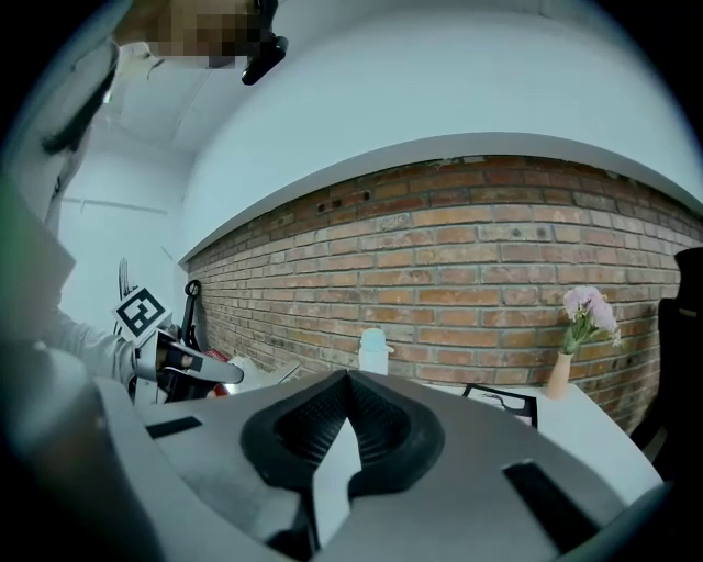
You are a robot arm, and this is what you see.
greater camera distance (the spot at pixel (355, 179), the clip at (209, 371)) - The spot at pixel (355, 179).
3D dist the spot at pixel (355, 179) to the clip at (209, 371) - 0.659 m.
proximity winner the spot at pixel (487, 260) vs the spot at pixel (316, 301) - The spot at pixel (487, 260).
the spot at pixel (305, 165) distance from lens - 0.464 m.
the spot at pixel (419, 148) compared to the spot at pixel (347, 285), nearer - The spot at pixel (419, 148).
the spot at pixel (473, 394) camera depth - 0.331 m.
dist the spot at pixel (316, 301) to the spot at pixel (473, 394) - 0.591 m.
